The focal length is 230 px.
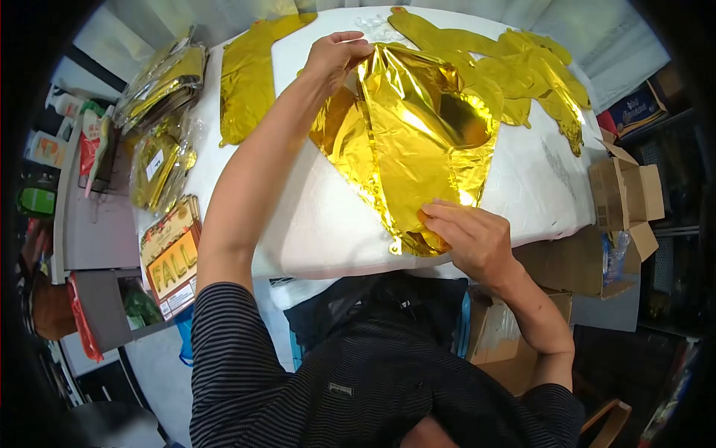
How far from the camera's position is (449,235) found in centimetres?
24.9

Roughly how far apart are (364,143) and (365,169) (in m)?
0.044

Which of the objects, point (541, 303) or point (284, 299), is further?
point (284, 299)

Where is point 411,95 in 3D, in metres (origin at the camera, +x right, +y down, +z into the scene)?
(0.071, -0.222, 0.304)

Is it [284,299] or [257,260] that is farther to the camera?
[284,299]

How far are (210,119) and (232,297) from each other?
1.225 ft

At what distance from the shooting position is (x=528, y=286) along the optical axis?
0.869ft

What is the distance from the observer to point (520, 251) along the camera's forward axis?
0.749 meters

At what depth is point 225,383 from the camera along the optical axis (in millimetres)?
132

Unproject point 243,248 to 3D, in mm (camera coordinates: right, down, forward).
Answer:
(-133, 11, 224)

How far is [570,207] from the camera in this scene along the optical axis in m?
0.331

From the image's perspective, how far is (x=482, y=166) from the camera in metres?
0.333

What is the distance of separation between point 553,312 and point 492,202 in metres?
0.213

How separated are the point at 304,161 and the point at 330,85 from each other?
0.126 meters

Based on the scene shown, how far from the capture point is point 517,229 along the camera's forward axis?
329 millimetres

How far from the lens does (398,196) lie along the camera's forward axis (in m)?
0.305

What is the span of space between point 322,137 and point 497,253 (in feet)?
0.982

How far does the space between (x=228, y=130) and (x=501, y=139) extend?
49.8cm

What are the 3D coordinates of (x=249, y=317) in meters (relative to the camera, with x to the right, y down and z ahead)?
(-0.112, 0.077, 0.192)

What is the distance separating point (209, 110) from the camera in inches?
13.31
